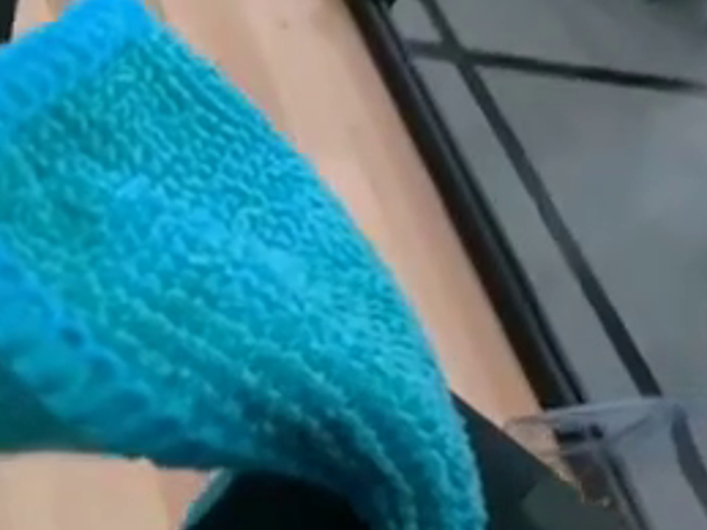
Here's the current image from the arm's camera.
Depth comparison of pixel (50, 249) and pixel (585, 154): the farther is pixel (585, 154).
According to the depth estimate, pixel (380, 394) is 7.5 cm from the camera.
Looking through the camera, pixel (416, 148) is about 61.9 cm away.
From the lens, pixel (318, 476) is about 7.2 cm away.
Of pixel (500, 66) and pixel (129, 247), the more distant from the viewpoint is pixel (500, 66).
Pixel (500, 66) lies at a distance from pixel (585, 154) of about 34.4 cm.
